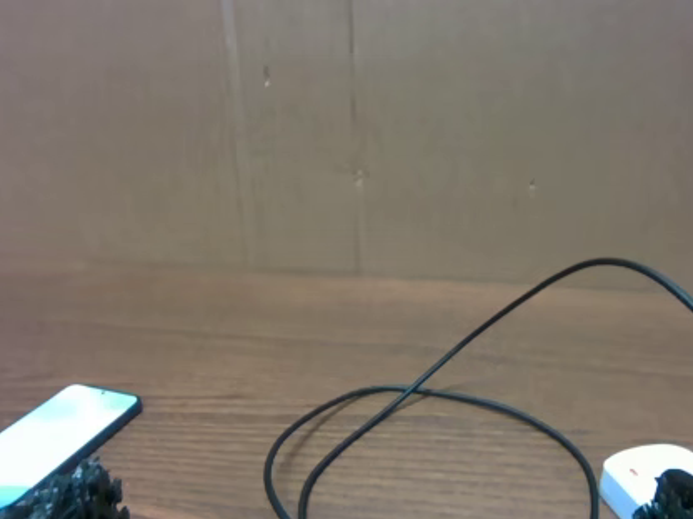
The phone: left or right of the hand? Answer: left
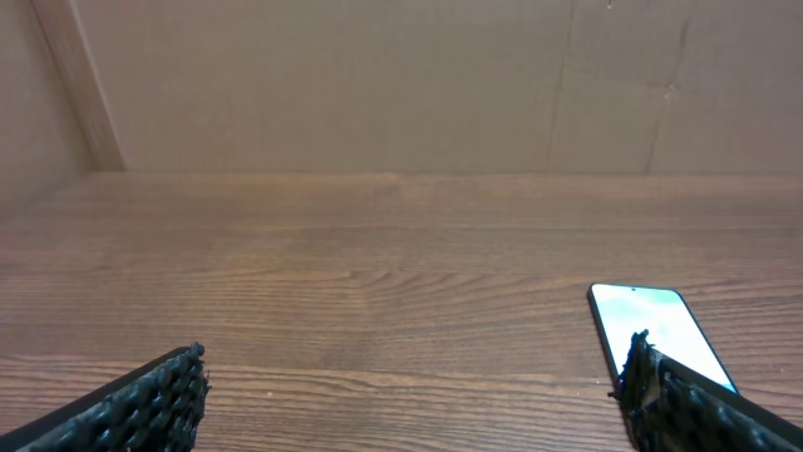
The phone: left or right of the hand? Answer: right
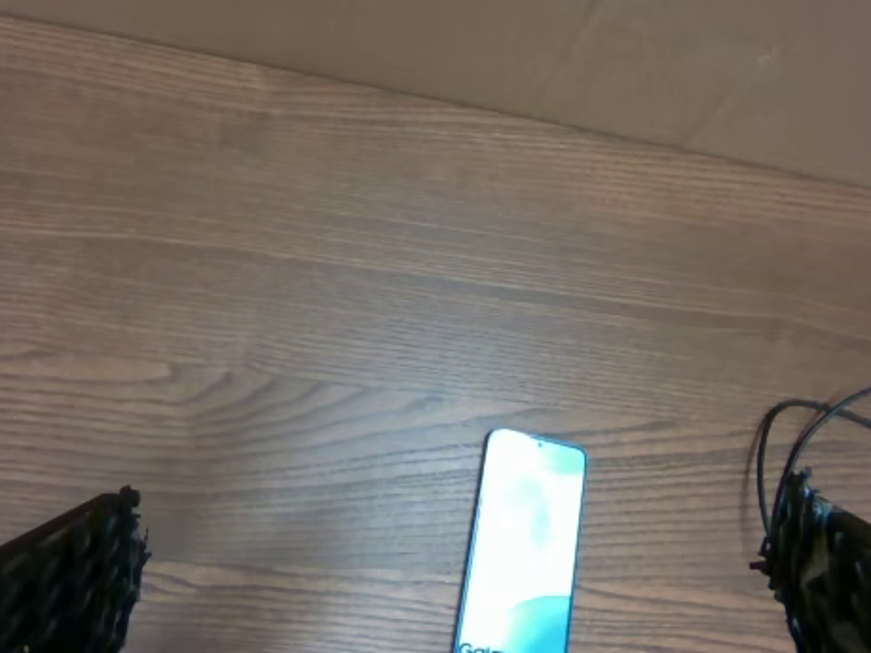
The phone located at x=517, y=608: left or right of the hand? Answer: right
